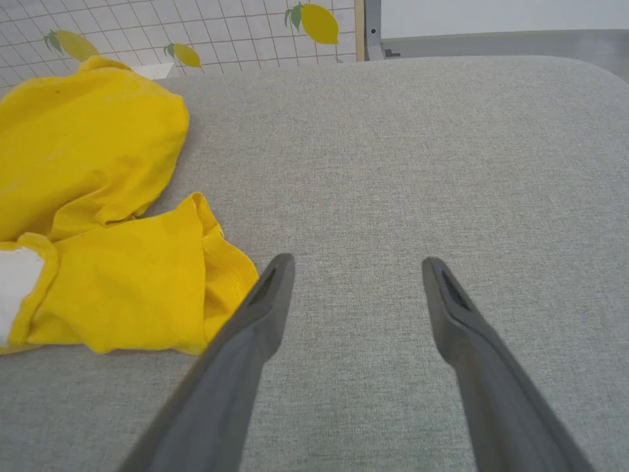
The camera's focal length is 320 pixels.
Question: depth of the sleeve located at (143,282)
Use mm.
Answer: approx. 176mm

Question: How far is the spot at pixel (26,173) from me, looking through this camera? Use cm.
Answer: approx. 22.0cm

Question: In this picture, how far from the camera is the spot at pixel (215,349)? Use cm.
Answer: approx. 7.1cm

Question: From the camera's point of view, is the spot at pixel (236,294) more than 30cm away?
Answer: no

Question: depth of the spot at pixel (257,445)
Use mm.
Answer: approx. 148mm

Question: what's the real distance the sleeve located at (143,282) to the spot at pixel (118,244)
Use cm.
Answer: approx. 3.4cm

